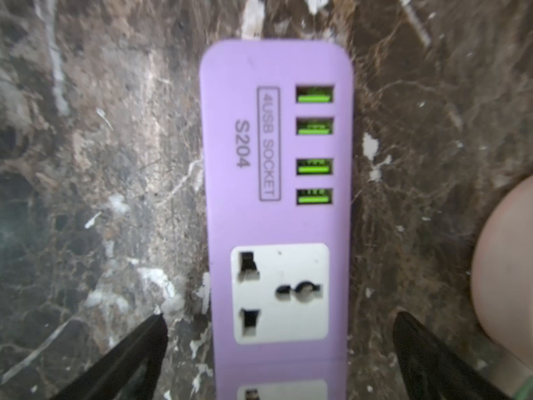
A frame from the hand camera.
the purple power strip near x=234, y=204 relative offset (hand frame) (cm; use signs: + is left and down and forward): +1.4, -5.0, +0.5
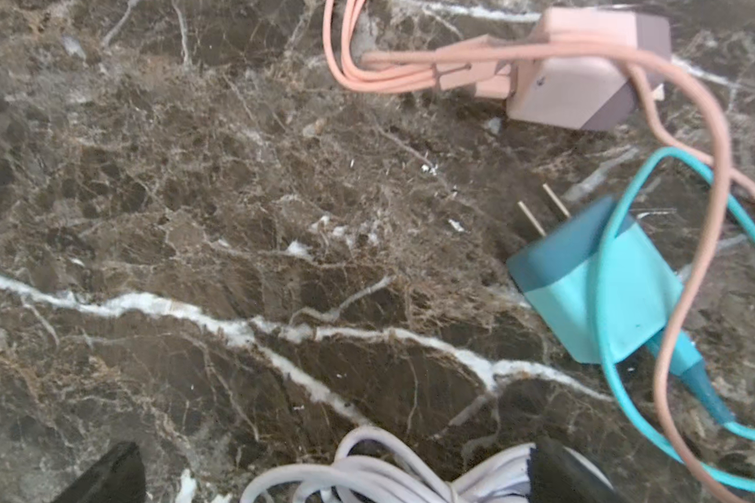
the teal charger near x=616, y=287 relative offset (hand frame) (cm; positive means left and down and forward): -10.1, -1.4, +5.3
